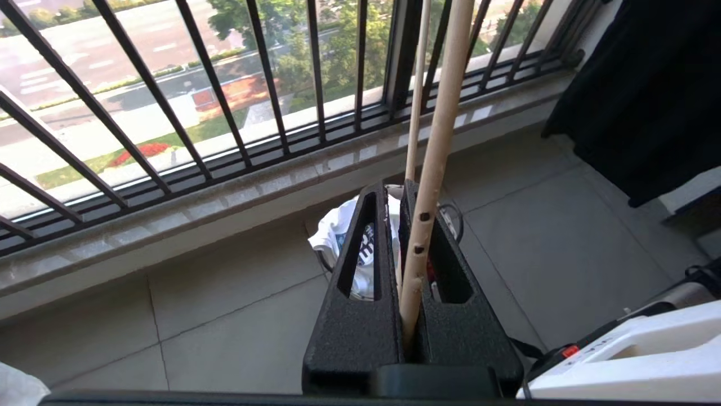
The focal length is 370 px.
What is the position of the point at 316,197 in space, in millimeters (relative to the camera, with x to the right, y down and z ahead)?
(-162, -37, 1350)

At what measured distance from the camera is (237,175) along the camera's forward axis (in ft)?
3.791

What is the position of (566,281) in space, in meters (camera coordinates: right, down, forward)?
(0.783, 0.282, 1.392)

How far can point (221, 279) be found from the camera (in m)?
1.320

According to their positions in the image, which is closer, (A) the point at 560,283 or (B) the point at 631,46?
(B) the point at 631,46

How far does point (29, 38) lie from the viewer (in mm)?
625

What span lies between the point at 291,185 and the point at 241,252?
361mm

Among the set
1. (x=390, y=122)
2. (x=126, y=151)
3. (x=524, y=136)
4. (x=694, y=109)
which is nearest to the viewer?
(x=694, y=109)

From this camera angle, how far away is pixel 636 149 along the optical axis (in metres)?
0.863

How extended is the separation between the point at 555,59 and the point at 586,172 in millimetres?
505

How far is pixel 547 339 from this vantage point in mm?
1297

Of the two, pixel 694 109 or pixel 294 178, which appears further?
pixel 294 178

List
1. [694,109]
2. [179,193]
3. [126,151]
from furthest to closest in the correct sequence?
1. [179,193]
2. [126,151]
3. [694,109]

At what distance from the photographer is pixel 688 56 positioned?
69.8cm

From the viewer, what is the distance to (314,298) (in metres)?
1.314

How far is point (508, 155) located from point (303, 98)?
972 mm

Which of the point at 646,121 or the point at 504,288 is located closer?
the point at 646,121

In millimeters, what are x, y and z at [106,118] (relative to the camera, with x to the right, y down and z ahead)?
(-565, -196, 812)

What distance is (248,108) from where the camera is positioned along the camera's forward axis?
3.316 feet

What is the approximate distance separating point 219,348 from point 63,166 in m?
0.710

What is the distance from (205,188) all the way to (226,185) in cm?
6.3

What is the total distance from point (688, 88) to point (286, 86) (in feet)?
2.948

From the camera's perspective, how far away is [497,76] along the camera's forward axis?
4.524ft
